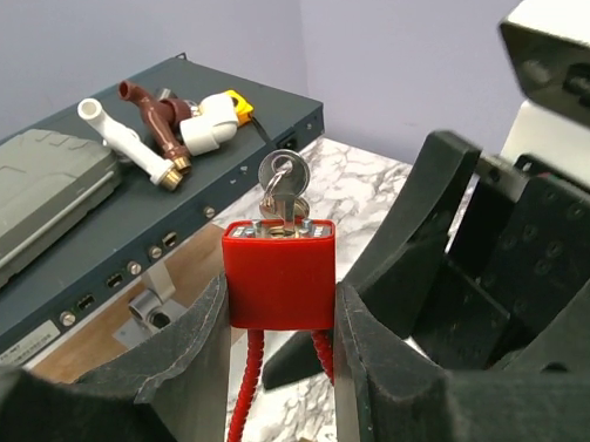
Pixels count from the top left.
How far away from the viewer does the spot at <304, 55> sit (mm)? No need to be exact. 1008mm
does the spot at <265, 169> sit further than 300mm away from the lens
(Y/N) N
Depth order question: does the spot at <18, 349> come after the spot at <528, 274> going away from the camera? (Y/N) Y
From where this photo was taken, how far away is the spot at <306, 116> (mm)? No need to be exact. 542mm
